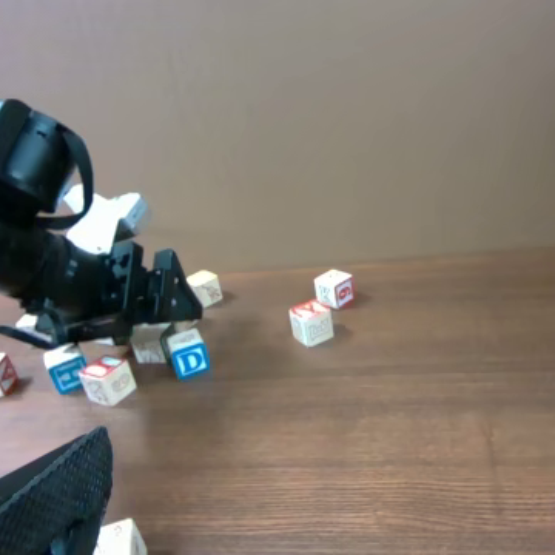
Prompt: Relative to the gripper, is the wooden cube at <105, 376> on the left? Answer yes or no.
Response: Yes.

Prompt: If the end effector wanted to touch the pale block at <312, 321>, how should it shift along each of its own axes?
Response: 1.6in left, 6.3in down and 13.1in forward.

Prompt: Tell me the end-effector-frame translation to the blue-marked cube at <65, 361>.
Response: 10.1in left, 7.1in down and 11.6in forward.

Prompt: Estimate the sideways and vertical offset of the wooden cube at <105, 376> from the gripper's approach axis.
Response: 8.2in left and 7.0in down.

